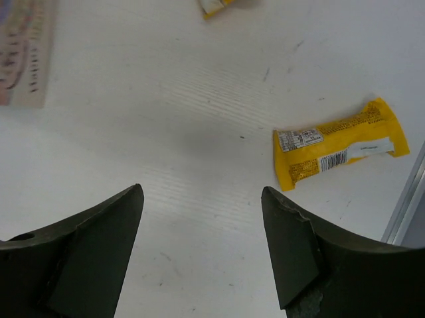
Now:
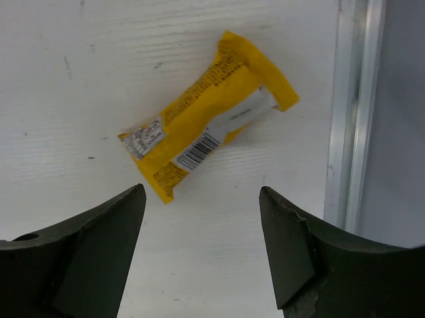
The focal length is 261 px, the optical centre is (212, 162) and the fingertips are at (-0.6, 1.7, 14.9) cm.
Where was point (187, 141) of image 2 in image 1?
[334, 150]
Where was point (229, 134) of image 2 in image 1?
[352, 158]
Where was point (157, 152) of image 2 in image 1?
[311, 149]
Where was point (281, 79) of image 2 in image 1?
[401, 137]
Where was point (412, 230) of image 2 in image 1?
out of view
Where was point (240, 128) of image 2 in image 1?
[361, 157]
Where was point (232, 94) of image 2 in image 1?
[375, 132]
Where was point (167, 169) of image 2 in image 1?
[309, 163]
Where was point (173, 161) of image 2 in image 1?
[318, 159]
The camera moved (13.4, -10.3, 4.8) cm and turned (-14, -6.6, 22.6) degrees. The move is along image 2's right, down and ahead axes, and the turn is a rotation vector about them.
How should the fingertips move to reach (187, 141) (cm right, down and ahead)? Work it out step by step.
Match in image 1: (334, 150)
Lens distortion: small
Without the rotation = (334, 150) rotated by (14, 6.6, -22.6) degrees = (353, 23)
Parallax in x = 353 - 187 = 166 px
Pixels from centre = 353 - 212 = 141 px
Depth = (focal length · move right - pixels from centre · move ahead) / parallax = (261 · 13.4 - 141 · 4.8) / 166 = (3497.4 - 676.8) / 166 = 2820.6 / 166 = 17.0 cm
Right of the camera = (x - centre x) · depth / focal length = (187 - 212) · 17.0 / 261 = -1.6 cm
Down from the camera = (y - centre y) · depth / focal length = (141 - 162) · 17.0 / 261 = -1.4 cm
From the fingertips = (right, down, depth) - fingertips = (-1.6, -1.4, 17.0) - (-0.6, 1.7, 14.9) = (-1.0, -3.1, 2.1) cm
Between the fingers? no
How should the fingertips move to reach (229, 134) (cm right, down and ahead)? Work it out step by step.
Match in image 1: (352, 158)
Lens distortion: small
Without the rotation = (352, 158) rotated by (14, 6.6, -22.6) degrees = (376, 23)
Parallax in x = 376 - 229 = 147 px
Pixels from centre = 376 - 212 = 164 px
Depth = (focal length · move right - pixels from centre · move ahead) / parallax = (261 · 13.4 - 164 · 4.8) / 147 = (3497.4 - 787.2) / 147 = 2710.2 / 147 = 18.4 cm
Right of the camera = (x - centre x) · depth / focal length = (229 - 212) · 18.4 / 261 = 1.2 cm
Down from the camera = (y - centre y) · depth / focal length = (134 - 162) · 18.4 / 261 = -2.0 cm
From the fingertips = (right, down, depth) - fingertips = (1.2, -2.0, 18.4) - (-0.6, 1.7, 14.9) = (1.8, -3.7, 3.5) cm
Between the fingers? no
